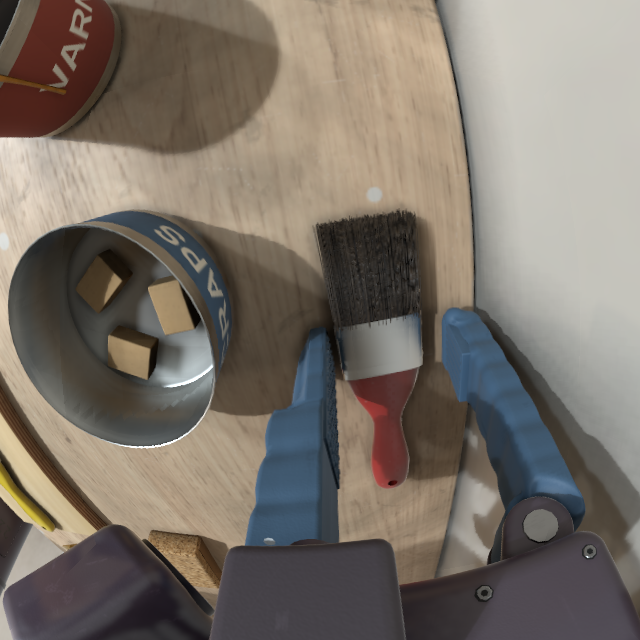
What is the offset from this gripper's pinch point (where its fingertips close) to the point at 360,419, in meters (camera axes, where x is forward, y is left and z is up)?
(0.030, -0.022, -0.054)

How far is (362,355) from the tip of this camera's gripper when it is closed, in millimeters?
21

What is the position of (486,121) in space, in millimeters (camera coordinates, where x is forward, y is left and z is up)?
(134, -85, 102)

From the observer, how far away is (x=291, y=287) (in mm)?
188

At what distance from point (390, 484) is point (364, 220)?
213mm

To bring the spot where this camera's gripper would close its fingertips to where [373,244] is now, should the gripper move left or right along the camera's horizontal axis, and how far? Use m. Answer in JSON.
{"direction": "right", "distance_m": 0.020}

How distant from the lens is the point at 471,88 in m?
0.13

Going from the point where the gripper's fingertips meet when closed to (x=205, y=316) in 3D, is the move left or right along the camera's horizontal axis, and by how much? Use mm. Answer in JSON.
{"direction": "left", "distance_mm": 56}

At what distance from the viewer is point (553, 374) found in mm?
128

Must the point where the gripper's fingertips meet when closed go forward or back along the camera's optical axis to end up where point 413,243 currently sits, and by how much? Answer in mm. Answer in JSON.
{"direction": "back", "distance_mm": 33}

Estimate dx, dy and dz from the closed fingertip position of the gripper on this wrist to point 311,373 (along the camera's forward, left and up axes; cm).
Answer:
(-5.0, 1.1, -0.6)

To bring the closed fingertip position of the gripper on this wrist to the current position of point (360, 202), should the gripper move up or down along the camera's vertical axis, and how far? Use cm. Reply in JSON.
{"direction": "up", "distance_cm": 8.2}

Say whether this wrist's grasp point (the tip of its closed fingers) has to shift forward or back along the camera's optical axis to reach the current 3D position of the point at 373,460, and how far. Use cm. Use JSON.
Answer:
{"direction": "forward", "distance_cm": 3.5}

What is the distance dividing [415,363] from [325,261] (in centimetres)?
8.5

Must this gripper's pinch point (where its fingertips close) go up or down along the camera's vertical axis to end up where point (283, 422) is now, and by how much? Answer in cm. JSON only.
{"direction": "down", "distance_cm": 2.0}

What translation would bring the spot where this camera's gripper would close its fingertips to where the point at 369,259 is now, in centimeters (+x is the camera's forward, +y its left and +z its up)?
(-3.4, -1.8, 5.0)

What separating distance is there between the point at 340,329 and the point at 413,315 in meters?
0.04

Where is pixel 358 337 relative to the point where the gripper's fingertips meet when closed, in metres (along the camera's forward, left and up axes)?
(-0.017, -0.014, 0.009)

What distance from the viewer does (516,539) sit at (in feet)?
0.21

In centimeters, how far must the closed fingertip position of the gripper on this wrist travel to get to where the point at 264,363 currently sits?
4.4
